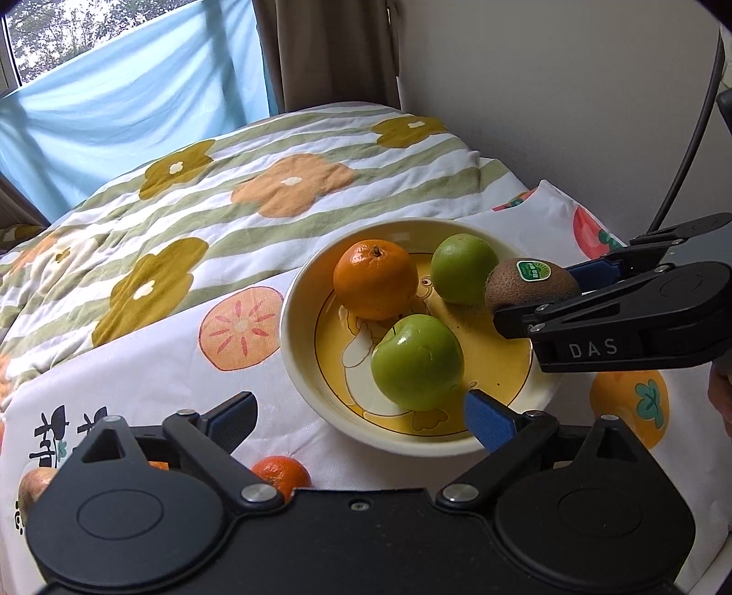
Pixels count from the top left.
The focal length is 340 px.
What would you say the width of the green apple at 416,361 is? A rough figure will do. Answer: It measures about 5 centimeters.
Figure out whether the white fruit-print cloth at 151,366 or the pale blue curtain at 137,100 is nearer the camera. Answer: The white fruit-print cloth is in front.
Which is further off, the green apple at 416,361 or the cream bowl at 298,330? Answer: That would be the cream bowl.
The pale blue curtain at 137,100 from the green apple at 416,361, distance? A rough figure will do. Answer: Roughly 151 centimeters in a straight line.
